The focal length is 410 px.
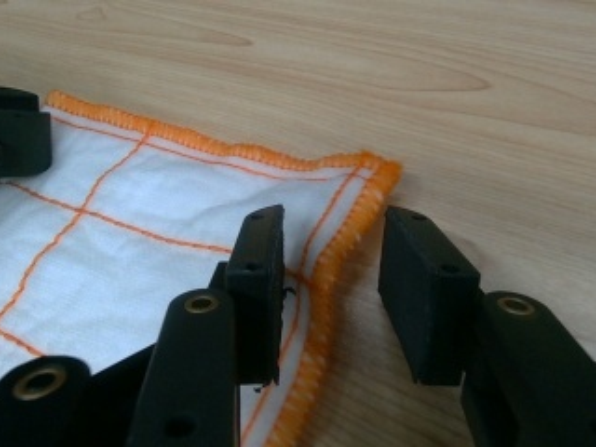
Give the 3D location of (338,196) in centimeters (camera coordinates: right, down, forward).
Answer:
(1.1, -0.7, 11.0)

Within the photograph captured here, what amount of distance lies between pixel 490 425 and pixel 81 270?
0.363ft

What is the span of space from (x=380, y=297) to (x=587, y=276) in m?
0.053

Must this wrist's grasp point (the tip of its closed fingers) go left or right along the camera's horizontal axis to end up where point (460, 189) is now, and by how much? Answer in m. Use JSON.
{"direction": "right", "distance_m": 0.042}

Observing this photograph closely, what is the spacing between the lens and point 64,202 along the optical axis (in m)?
0.148

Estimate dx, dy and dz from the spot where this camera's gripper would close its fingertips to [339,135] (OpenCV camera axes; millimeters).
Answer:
(7, -37, 30)

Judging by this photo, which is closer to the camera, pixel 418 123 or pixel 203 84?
pixel 418 123

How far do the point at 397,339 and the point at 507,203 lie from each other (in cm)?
5.2

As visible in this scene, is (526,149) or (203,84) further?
(203,84)

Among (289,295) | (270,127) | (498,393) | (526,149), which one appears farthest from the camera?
(270,127)

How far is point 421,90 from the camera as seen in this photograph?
0.472 ft

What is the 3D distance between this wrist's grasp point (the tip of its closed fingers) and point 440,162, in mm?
49

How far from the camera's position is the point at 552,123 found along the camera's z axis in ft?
0.418

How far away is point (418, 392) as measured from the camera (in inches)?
3.96

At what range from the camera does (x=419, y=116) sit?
0.139 metres

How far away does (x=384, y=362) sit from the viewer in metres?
0.105

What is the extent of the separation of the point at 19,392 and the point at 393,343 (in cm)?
8.3

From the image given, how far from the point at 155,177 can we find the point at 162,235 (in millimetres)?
25

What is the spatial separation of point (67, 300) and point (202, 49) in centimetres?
12.2

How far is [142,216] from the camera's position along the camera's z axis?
0.417ft

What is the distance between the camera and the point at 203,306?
0.230 feet

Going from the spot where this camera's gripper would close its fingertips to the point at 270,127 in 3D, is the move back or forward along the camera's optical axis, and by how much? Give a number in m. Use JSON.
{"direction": "forward", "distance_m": 0.038}

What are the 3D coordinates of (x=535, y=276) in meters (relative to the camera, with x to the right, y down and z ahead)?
(0.063, 0.014, 0.107)

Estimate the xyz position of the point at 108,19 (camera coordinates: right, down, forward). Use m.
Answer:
(-0.098, -0.106, 0.207)

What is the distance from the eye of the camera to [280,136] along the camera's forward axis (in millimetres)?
147

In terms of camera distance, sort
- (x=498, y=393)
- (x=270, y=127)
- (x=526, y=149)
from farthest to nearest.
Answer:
(x=270, y=127), (x=526, y=149), (x=498, y=393)

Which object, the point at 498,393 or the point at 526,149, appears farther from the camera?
the point at 526,149
